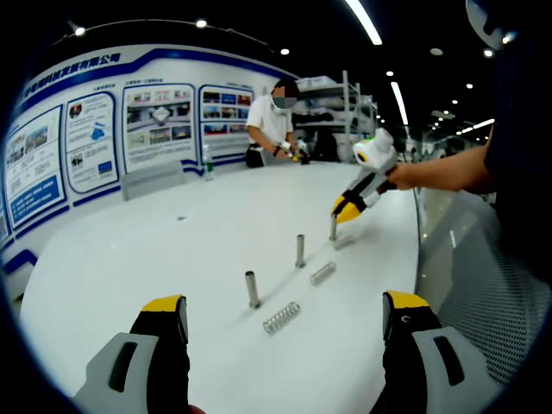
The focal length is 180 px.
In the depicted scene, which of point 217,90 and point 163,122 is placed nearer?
point 163,122

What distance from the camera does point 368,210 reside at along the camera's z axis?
534mm

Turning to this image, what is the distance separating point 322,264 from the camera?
0.999ft

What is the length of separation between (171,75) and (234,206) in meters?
2.23

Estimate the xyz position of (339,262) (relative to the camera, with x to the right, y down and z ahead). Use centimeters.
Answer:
(10.3, 9.0, 30.5)

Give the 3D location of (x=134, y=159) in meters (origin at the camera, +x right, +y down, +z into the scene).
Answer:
(-1.650, -0.584, 1.511)

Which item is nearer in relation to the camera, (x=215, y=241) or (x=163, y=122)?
(x=215, y=241)

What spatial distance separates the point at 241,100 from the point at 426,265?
115.08 inches

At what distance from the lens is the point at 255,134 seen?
1.41 metres

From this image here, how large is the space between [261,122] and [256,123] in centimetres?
5.6

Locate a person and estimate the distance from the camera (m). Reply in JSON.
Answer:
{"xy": [272, 121], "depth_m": 1.440}

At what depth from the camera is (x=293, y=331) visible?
182 millimetres

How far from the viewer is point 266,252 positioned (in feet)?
1.13

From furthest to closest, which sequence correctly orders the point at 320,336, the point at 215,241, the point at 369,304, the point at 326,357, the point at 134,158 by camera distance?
the point at 134,158
the point at 215,241
the point at 369,304
the point at 320,336
the point at 326,357

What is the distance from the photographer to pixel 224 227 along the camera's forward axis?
0.45 m

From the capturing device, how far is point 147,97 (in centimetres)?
137.5

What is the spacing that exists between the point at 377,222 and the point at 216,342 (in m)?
0.46

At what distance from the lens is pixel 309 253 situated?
1.108 feet
